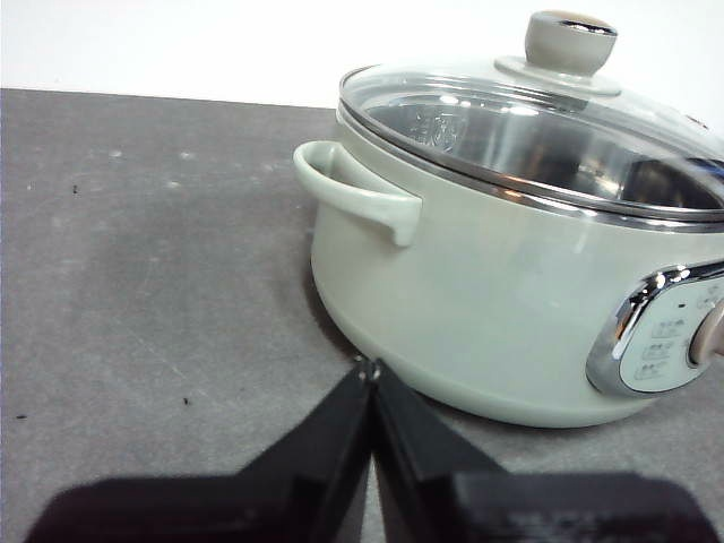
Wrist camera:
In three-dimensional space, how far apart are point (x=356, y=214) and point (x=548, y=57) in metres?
0.137
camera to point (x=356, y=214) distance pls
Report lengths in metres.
0.220
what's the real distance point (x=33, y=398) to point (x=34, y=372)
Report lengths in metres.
0.018
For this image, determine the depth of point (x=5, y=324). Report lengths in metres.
0.288
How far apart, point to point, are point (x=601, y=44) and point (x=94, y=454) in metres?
0.310
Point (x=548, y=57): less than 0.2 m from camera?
no
